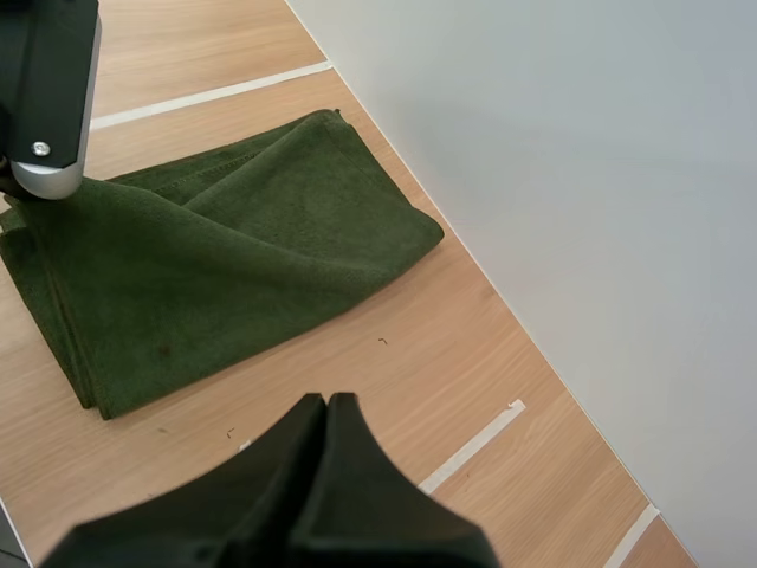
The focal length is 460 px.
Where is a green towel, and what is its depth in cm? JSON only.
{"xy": [174, 269], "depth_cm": 38.3}
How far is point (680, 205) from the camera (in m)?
0.314
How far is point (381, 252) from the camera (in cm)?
45.7
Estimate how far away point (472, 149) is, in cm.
44.3
